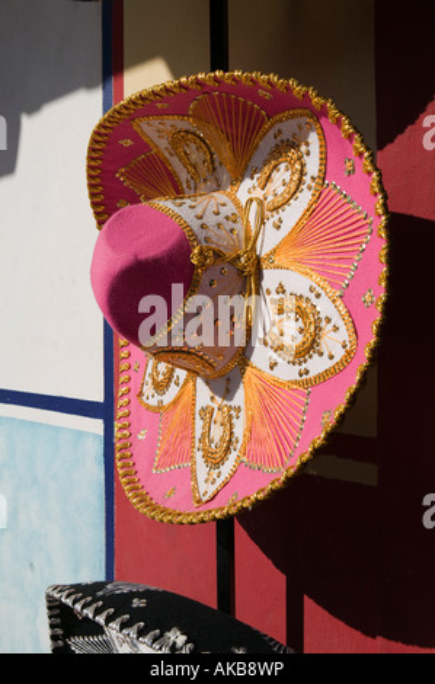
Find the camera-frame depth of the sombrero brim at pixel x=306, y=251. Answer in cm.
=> approx. 140.6 cm
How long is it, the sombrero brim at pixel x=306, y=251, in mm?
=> approx. 540 mm
